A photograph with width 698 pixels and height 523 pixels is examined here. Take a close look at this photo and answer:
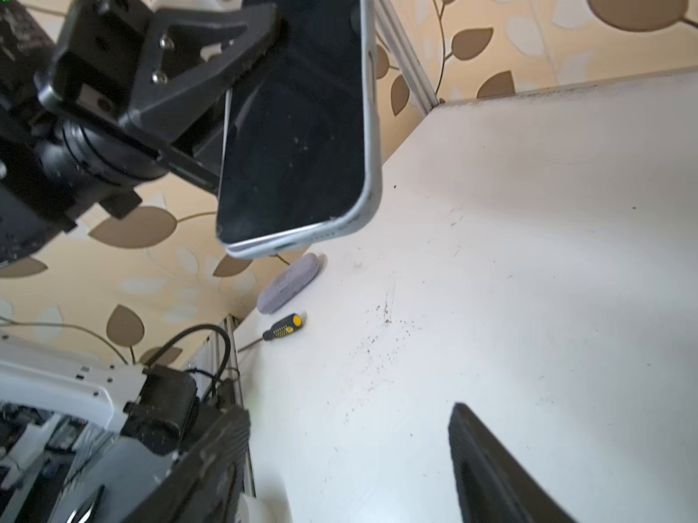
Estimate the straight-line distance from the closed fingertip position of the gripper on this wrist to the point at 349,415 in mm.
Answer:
285

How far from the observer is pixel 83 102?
152 mm

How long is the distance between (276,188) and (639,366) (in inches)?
11.25

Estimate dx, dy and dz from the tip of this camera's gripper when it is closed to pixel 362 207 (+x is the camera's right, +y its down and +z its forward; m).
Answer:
(0.007, -0.066, 0.007)

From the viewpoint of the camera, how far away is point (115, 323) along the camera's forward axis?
0.641m

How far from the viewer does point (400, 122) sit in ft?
2.529

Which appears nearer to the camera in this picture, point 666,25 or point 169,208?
point 666,25

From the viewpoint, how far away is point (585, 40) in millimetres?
426

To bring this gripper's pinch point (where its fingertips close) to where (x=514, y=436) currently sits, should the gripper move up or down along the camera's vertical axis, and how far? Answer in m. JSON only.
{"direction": "down", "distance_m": 0.086}

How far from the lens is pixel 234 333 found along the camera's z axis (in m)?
0.661

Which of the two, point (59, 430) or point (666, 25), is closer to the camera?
point (666, 25)

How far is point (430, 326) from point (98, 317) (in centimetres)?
68.7

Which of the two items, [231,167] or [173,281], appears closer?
[231,167]

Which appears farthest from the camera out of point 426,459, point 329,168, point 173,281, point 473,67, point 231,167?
point 173,281

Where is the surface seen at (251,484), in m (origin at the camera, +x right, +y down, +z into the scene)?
(-0.125, 0.269, 0.384)

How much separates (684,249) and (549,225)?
0.107 m

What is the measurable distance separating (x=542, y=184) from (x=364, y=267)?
0.906 feet

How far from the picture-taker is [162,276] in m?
0.650

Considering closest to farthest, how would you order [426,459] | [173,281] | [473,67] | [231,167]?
[231,167] → [426,459] → [473,67] → [173,281]

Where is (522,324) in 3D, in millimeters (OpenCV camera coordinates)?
(171, 57, 293)

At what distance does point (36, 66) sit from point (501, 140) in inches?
21.68

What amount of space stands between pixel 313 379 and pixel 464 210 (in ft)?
1.052

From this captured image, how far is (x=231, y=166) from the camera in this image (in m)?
0.147

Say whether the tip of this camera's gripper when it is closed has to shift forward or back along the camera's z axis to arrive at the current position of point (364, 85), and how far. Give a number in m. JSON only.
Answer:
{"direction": "forward", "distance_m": 0.019}

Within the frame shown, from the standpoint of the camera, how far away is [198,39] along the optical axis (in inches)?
6.66

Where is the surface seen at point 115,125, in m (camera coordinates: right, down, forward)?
(-0.135, -0.074, 0.167)

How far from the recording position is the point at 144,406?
375mm
